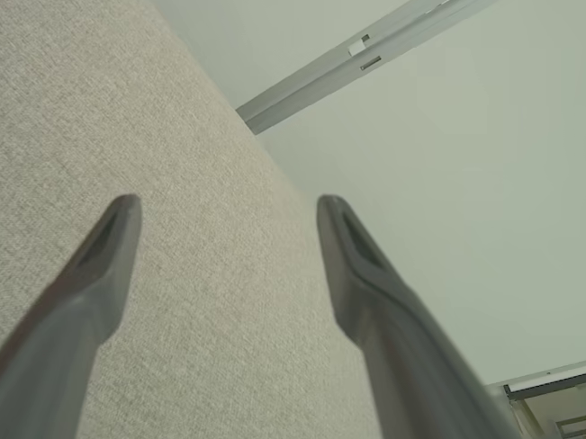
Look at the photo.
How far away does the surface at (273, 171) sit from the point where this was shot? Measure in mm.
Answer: Close to 459 mm.
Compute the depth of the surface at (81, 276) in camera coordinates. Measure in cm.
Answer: I'd say 7.5 cm.
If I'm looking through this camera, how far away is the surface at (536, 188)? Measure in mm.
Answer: About 918 mm from the camera.
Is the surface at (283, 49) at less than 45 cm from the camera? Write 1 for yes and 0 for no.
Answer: 0
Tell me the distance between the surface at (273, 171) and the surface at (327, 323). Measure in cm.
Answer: About 16.0 cm.
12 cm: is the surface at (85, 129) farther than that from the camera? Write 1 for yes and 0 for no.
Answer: 1
